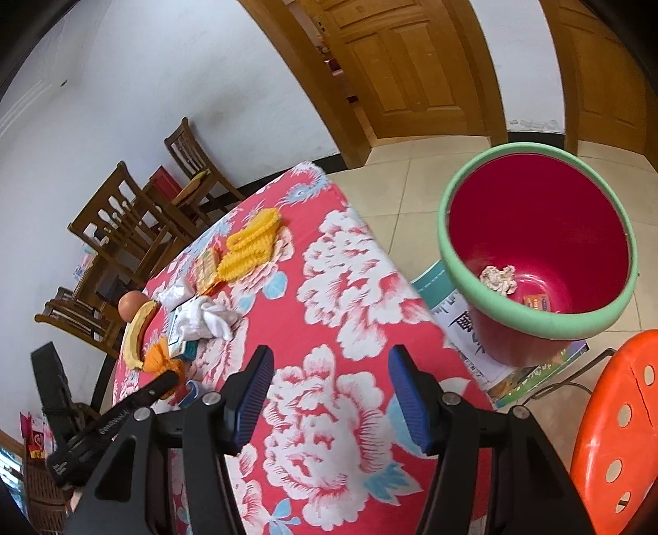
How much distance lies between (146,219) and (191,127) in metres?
0.90

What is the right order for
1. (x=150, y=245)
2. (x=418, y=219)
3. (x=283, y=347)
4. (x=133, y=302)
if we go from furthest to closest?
(x=150, y=245), (x=418, y=219), (x=133, y=302), (x=283, y=347)

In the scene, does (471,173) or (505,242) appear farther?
(505,242)

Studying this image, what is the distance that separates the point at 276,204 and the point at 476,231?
311 millimetres

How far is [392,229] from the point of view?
102.0 centimetres

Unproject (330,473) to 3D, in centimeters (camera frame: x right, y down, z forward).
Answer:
(0.1, 12.5, 13.5)

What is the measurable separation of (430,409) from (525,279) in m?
0.42

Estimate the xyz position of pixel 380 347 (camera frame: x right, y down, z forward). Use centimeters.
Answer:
(3.7, 4.3, 17.5)

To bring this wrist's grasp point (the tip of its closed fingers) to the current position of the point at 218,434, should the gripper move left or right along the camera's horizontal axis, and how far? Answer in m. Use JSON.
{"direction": "left", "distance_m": 0.036}

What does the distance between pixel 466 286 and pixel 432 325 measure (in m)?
0.06

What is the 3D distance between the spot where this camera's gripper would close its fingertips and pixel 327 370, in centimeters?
6.1

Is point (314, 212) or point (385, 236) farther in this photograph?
point (385, 236)

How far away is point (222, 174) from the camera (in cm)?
182.4

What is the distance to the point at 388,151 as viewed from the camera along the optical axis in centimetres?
140.0

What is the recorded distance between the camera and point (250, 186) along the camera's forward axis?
1.88m

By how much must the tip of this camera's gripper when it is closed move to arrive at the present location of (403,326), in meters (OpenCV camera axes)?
(0.053, -0.008, 0.046)

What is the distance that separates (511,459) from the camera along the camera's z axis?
0.148 ft

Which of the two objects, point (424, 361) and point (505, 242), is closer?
point (424, 361)

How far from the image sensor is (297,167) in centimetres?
45.0

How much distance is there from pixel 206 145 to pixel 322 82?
1.05 metres

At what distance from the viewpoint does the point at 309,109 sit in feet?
3.84

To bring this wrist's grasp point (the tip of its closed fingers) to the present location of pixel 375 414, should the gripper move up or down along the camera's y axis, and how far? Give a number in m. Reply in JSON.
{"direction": "down", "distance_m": 0.047}

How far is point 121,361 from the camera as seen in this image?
0.39m

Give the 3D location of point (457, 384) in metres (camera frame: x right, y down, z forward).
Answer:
(0.079, 0.061, 0.134)

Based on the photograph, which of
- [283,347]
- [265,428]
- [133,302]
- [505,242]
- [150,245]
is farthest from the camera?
[150,245]

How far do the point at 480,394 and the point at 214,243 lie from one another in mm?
451

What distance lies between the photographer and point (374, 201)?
117.9cm
